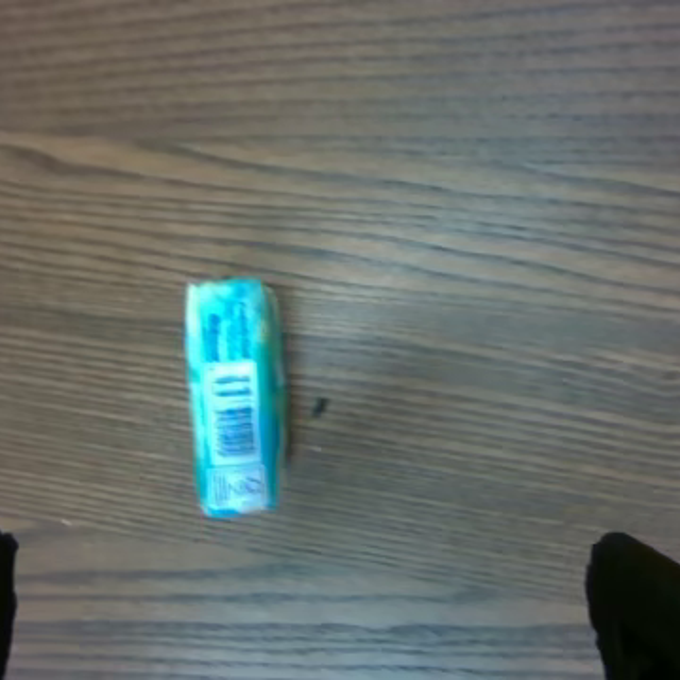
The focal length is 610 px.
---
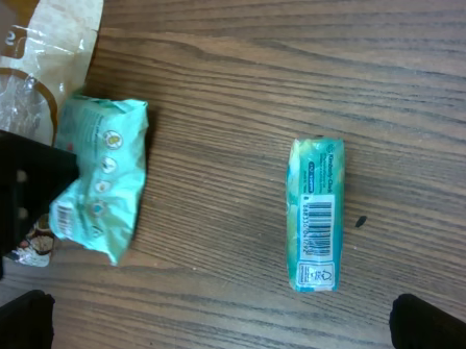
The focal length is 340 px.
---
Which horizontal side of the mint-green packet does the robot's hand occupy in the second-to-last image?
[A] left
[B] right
[B]
